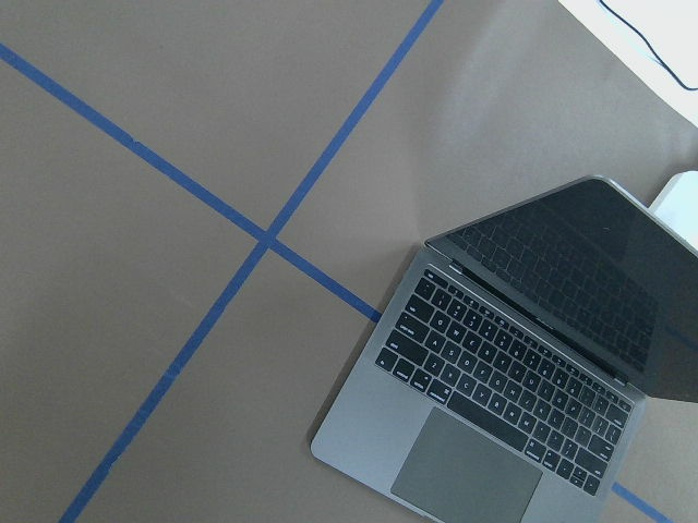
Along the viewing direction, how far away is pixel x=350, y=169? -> Around 46.6 cm
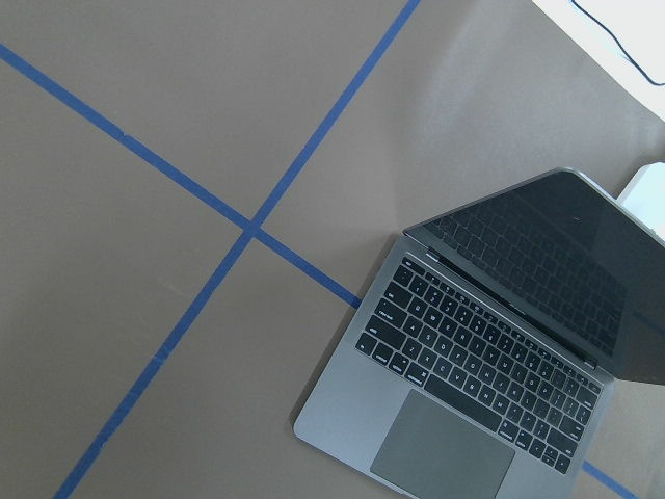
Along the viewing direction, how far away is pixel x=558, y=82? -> Around 54.4 cm
